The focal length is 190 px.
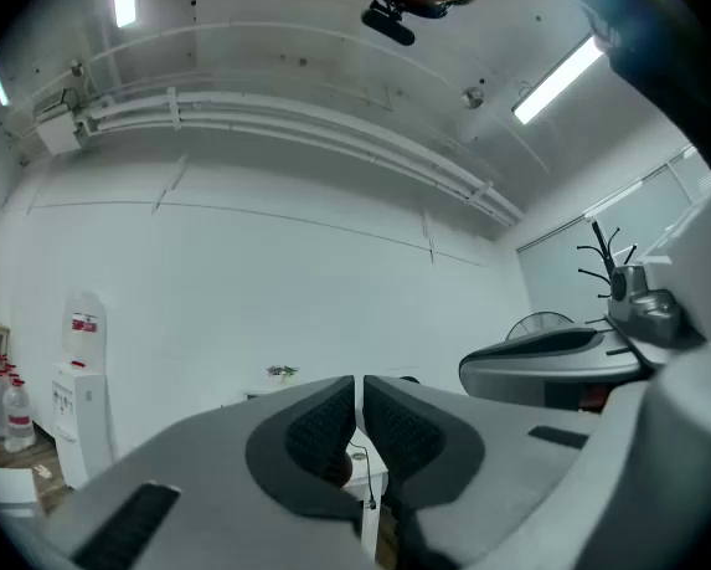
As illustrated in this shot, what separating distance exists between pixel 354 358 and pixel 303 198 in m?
1.414

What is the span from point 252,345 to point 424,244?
184.1 cm

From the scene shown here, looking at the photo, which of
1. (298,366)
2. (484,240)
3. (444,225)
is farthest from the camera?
(484,240)

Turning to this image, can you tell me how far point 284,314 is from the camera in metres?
1.185

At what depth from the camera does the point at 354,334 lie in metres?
1.313

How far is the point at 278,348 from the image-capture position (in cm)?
109.7

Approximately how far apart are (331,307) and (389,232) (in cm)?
96.3

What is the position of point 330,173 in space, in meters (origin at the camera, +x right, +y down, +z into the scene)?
(-0.267, -1.193, 1.816)

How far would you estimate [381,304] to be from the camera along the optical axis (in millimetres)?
1481

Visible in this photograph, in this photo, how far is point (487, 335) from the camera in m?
1.848

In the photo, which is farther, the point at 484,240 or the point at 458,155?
the point at 484,240

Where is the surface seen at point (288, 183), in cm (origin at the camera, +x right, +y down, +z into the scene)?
(-62.8, -95.4, 157.5)

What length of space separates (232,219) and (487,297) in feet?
9.207

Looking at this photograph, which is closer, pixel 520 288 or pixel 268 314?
pixel 268 314

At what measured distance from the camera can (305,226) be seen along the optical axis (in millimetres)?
1478

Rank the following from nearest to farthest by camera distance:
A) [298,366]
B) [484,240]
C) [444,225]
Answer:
[298,366] < [444,225] < [484,240]

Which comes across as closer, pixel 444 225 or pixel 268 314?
pixel 268 314

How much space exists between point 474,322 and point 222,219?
258.0cm

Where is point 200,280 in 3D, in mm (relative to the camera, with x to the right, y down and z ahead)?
(-1029, -33, 1040)

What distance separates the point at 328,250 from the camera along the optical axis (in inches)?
58.13

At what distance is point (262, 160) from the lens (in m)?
1.560

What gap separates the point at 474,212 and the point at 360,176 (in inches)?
84.21

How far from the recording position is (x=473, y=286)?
201.8 cm
